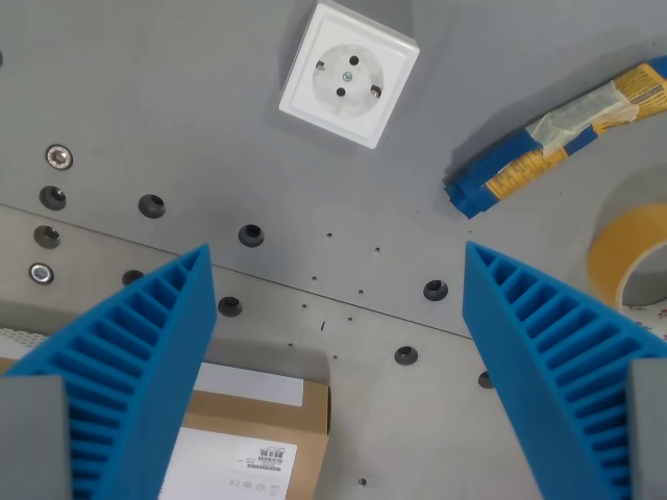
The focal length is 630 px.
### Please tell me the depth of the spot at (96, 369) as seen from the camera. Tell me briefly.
Close to 4 in.

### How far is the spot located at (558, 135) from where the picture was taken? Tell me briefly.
About 15 in.

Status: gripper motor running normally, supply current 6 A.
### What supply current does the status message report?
The status message reports a supply current of 6 A.

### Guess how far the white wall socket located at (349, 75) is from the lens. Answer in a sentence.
The camera is 14 in from the white wall socket located at (349, 75).

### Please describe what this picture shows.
The picture shows a grey work surface with holes in it, seen between two blue ribbed gripper fingers, with a white electrical socket, a blue and yellow packaged item, a roll of tape and a cardboard box on it.

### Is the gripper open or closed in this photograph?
It is open.

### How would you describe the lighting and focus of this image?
The image is evenly lit with soft shadows, and the objects are clear enough to make out.

